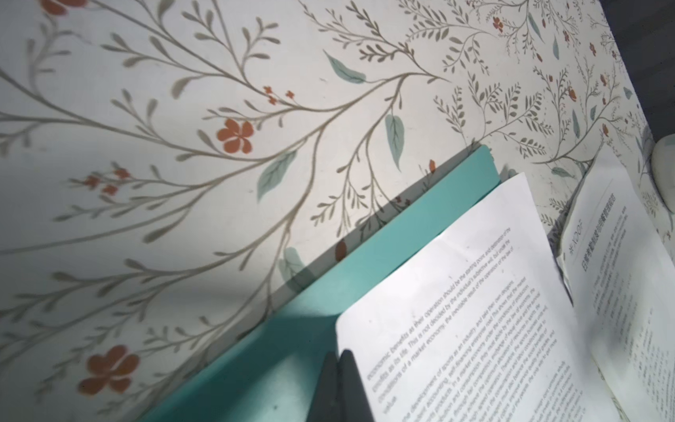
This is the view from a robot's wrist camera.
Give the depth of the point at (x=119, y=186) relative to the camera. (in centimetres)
9.5 cm

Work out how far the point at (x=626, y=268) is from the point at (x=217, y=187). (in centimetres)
39.3 cm

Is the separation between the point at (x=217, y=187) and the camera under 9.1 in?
yes

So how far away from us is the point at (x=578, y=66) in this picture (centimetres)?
31.3 cm

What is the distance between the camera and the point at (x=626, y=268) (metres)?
0.276 m

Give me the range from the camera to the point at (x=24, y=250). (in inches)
3.2 in

